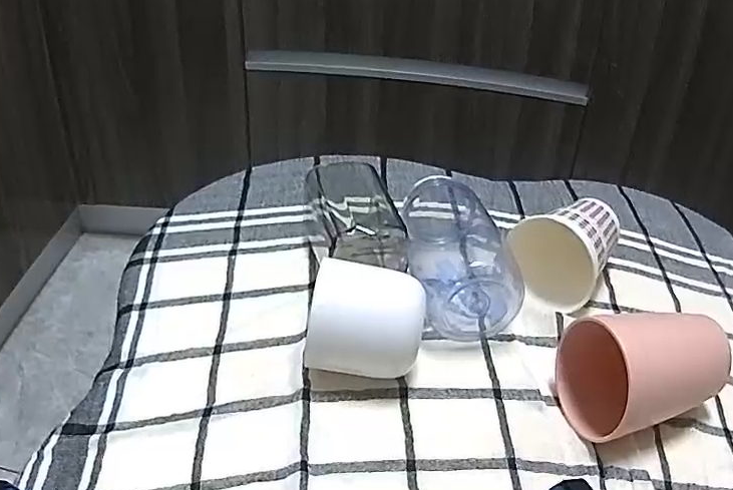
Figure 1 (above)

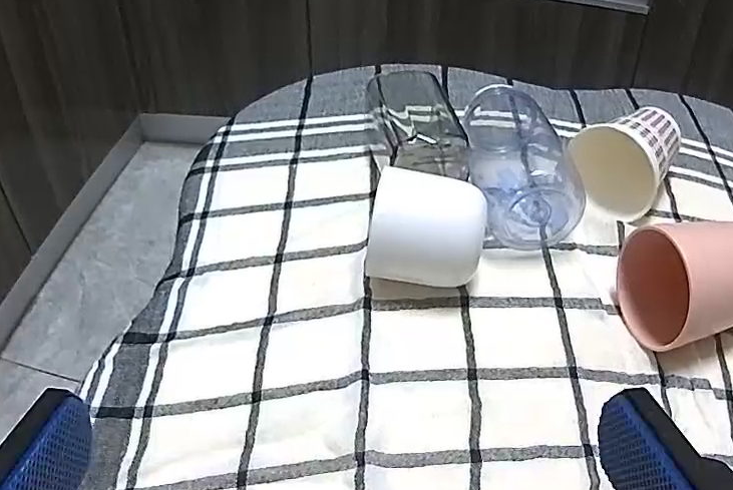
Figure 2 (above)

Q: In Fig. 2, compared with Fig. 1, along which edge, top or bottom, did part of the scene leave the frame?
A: Top.
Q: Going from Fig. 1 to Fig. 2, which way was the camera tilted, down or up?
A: Down.
